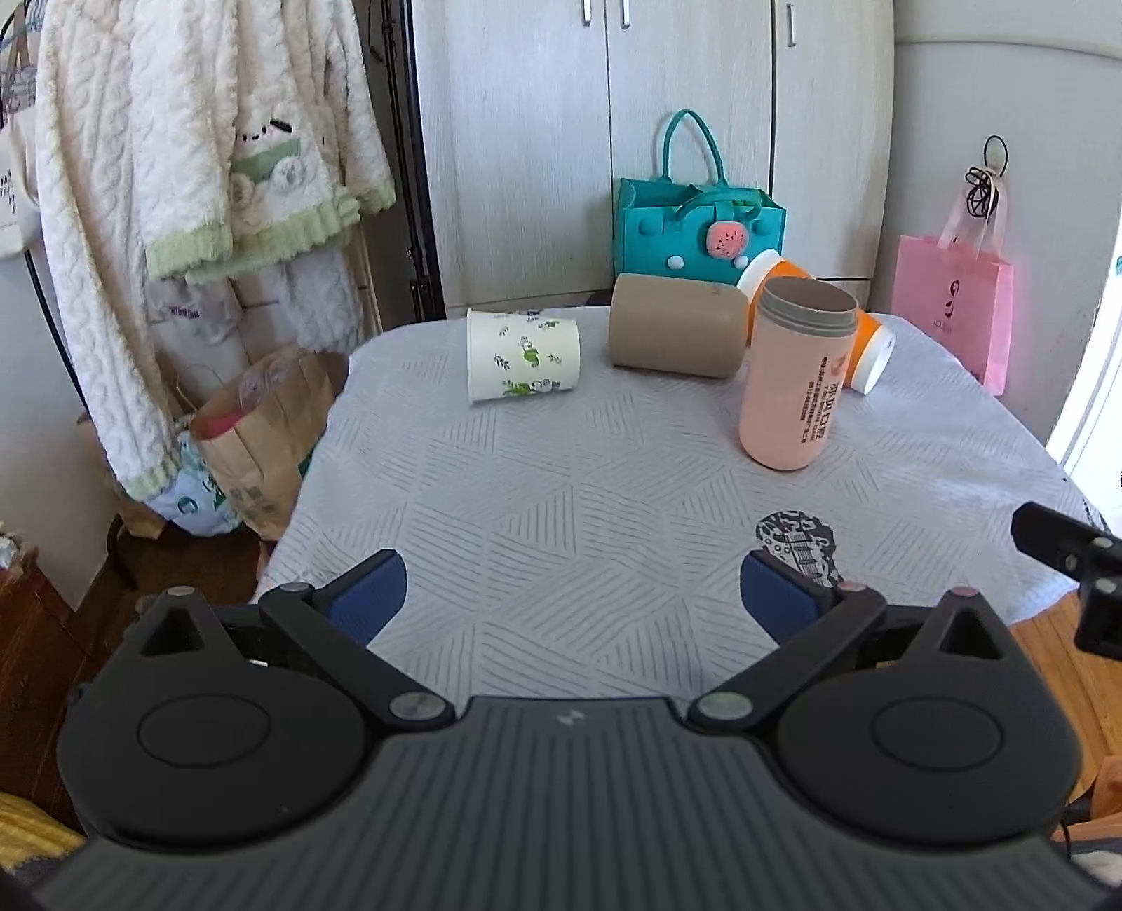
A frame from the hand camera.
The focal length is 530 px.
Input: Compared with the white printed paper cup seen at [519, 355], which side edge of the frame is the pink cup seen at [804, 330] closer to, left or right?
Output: right
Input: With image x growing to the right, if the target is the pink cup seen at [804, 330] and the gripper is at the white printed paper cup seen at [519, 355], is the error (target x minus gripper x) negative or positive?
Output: positive
